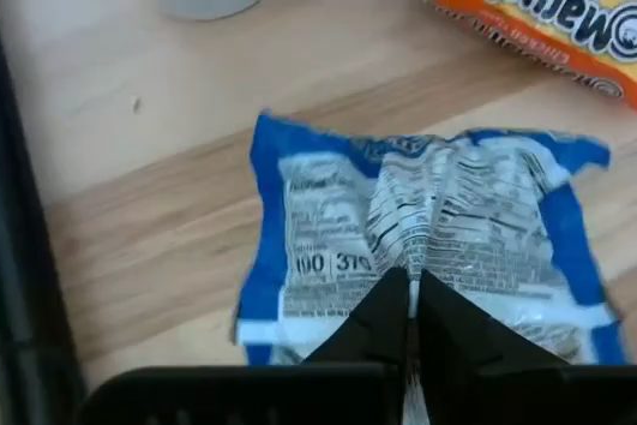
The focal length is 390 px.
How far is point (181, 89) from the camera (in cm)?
18.9
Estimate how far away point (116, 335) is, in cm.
17.0
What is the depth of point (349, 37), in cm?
19.6
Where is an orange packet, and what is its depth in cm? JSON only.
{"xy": [612, 42], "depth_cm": 15.6}
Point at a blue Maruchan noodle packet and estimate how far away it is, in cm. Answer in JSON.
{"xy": [455, 205], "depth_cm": 12.7}
